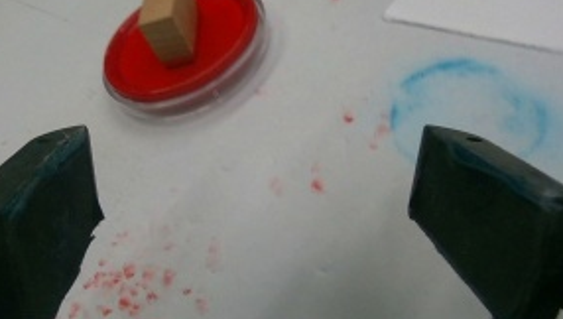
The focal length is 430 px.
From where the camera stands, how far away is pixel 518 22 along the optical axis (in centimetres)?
16.3

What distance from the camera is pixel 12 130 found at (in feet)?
0.69

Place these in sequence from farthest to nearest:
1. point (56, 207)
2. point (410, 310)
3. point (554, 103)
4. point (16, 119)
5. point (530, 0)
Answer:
point (16, 119), point (530, 0), point (554, 103), point (410, 310), point (56, 207)

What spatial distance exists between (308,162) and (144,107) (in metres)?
0.07

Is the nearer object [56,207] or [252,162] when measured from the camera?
[56,207]

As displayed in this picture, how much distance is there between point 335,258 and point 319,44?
0.312 feet

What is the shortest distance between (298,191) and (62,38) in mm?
192

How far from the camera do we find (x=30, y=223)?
7.0cm

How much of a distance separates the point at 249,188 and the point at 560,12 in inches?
4.86

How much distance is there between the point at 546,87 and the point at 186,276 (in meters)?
0.13

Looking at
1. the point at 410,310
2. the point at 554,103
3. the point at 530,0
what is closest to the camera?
the point at 410,310

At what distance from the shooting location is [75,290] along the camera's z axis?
14.5 centimetres

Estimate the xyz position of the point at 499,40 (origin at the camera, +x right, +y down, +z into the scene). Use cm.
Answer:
(7.6, -4.2, 16.1)

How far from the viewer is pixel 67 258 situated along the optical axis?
0.08 m

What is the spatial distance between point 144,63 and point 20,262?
13.7cm

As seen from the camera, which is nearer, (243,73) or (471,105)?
(471,105)

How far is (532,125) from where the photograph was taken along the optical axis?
0.14 m

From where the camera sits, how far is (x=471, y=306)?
11.4cm

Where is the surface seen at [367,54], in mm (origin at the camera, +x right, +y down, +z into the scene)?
(33, -41, 173)

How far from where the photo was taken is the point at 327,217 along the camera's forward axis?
13.8 centimetres

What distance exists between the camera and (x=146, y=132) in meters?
0.18

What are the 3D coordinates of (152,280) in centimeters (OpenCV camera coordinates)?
(-4.4, 4.2, 14.0)

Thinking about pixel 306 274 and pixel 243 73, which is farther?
pixel 243 73
